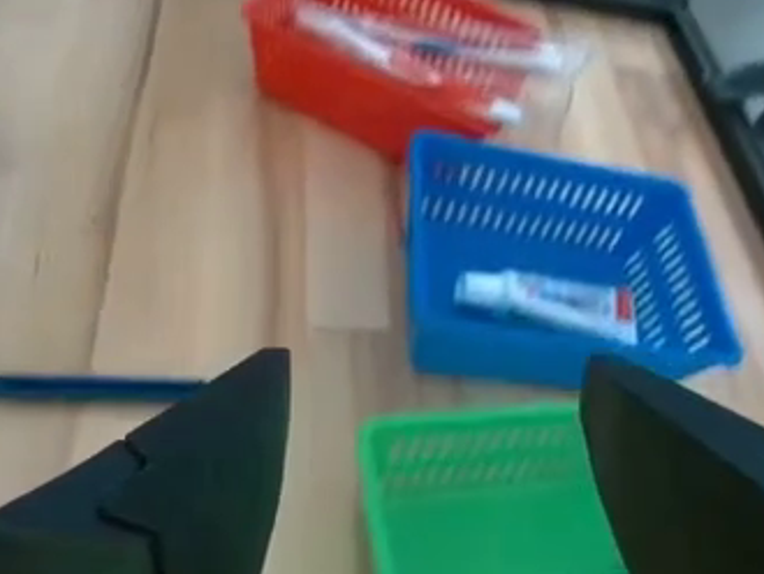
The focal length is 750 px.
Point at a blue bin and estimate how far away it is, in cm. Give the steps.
Pixel: (512, 209)
Edges: (561, 387), (585, 164)
Size in the image = sqrt((585 - 561)^2 + (387 - 164)^2) = 224 px
Actual size ≈ 11.7 cm
Distance from the camera = focal length * actual size / size in the image = 750 * 11.7 / 224 = 39.2 cm
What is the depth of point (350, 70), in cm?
39.5
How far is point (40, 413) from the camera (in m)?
0.298
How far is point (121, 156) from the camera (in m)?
0.388
